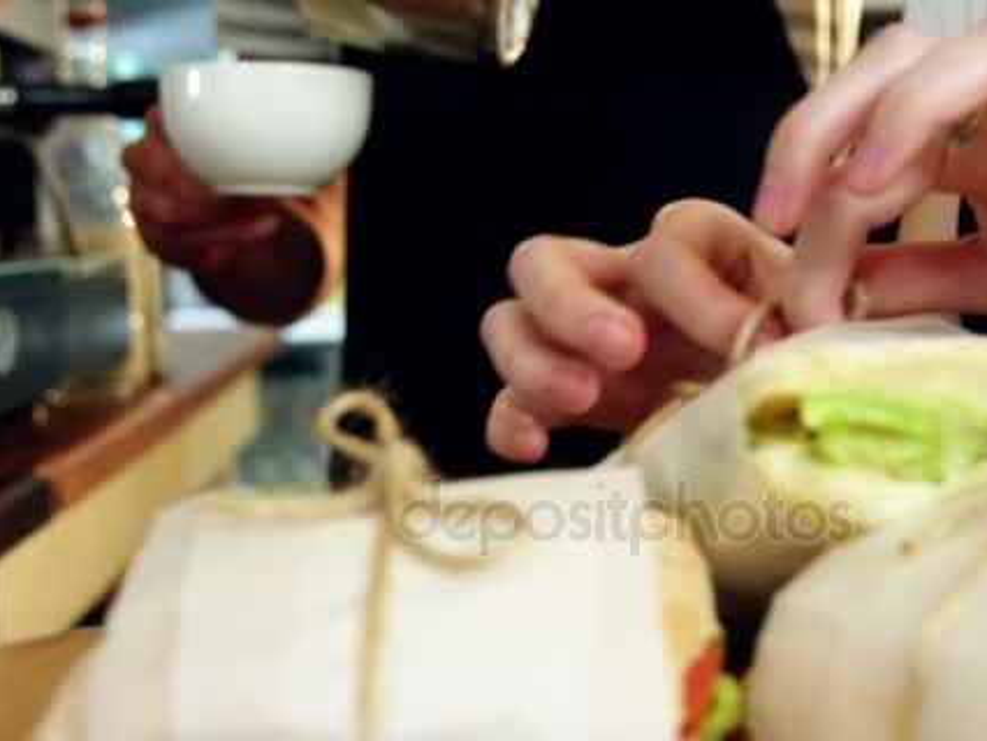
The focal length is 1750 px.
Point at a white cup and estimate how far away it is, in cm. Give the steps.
Position in the image: (265, 123)
Opposite edges: (163, 119), (367, 126)
Apparent size = √((367 - 163)² + (126 - 119)²) = 204 px
True size ≈ 8.7 cm
Depth = focal length · true size / apparent size = 1750 · 8.7 / 204 = 74.6 cm
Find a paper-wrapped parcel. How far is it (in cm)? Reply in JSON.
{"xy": [867, 434], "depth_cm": 49.1}
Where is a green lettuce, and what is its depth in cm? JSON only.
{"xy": [902, 434], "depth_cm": 48.7}
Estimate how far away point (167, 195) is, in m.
0.87
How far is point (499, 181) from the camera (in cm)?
78.5
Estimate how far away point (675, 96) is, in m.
0.78
